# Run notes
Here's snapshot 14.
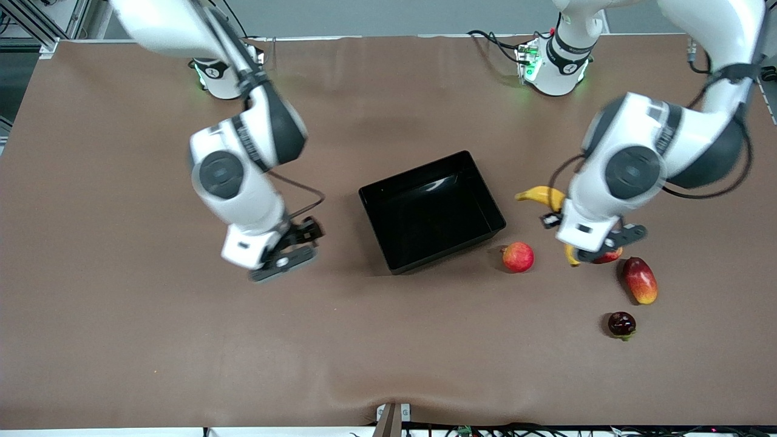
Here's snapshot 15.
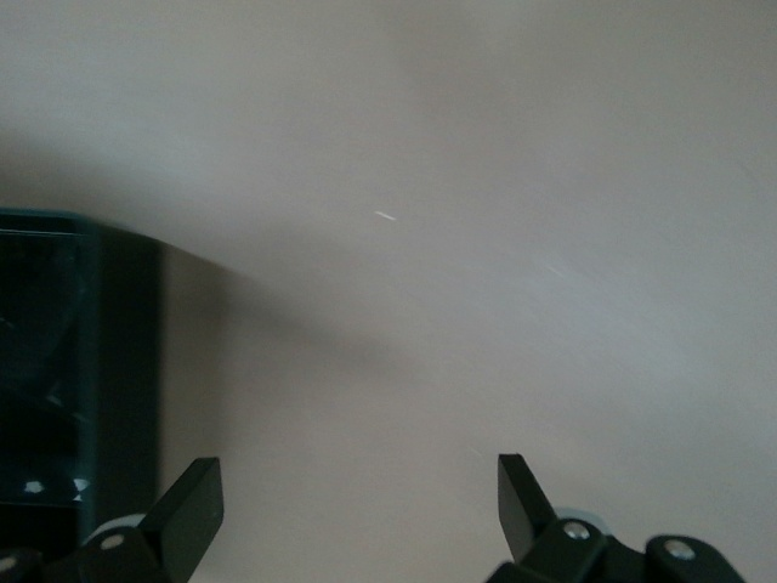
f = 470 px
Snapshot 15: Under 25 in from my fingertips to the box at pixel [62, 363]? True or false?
True.

